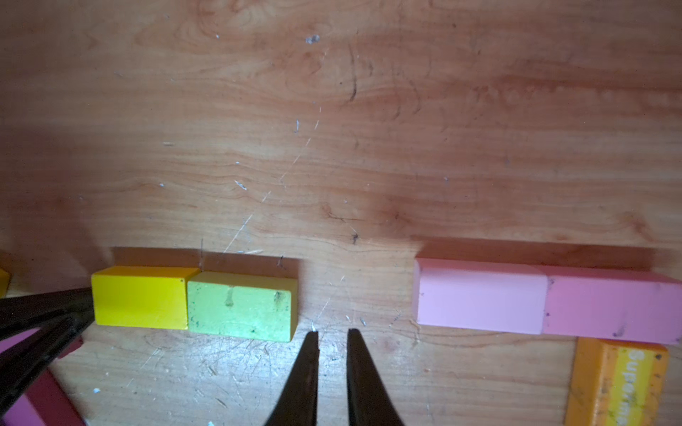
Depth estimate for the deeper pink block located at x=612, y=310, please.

I'd estimate 0.112 m.

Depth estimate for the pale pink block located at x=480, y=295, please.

I'd estimate 0.118 m.

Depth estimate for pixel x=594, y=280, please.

I'd estimate 0.111 m.

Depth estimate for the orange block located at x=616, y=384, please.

I'd estimate 0.117 m.

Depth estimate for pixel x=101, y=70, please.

I'd estimate 0.148 m.

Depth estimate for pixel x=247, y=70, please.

I'd estimate 0.137 m.

